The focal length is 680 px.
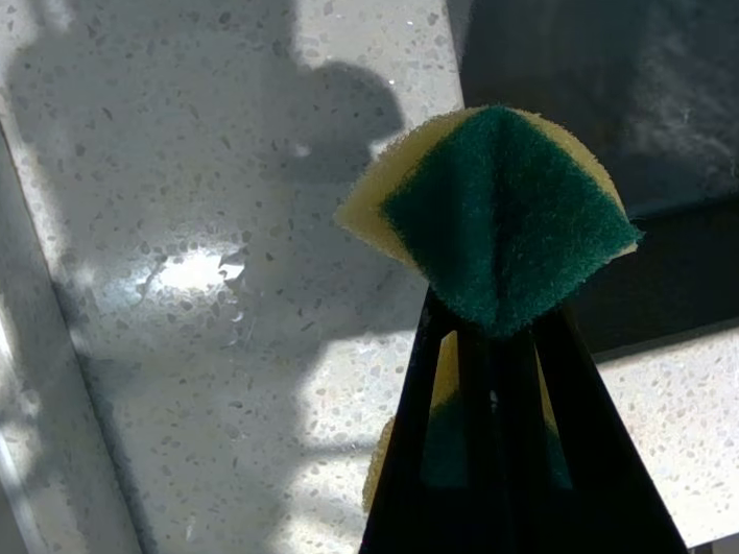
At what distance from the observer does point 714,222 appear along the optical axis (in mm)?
447

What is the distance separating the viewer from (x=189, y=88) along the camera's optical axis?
9.39 inches

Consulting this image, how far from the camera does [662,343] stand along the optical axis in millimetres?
282

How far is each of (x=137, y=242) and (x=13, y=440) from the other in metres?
0.075

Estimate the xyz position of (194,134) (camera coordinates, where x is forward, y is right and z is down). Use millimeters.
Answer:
(241, -60, -49)

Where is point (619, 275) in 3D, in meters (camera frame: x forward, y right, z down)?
(0.384, 0.145, -0.001)

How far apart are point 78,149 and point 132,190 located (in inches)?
0.82

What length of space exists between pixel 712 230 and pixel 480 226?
0.422 meters

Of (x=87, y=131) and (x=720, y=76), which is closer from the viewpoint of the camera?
(x=87, y=131)

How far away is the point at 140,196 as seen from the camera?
24.3 cm

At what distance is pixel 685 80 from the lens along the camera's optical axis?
1.561 feet

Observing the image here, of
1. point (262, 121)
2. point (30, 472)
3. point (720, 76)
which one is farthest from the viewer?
point (720, 76)

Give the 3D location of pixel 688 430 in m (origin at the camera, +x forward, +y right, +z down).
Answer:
(0.283, 0.139, 0.067)

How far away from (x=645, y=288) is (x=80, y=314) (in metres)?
0.273

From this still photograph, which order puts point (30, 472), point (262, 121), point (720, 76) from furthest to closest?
point (720, 76), point (262, 121), point (30, 472)

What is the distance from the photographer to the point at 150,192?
243mm

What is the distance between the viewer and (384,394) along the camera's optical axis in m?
0.266

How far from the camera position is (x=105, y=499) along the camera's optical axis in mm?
244

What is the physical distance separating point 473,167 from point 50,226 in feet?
0.686

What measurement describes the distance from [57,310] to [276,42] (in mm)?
119

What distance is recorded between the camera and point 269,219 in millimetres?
249

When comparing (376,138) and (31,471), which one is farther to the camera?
(376,138)

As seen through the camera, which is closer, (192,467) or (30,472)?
(30,472)
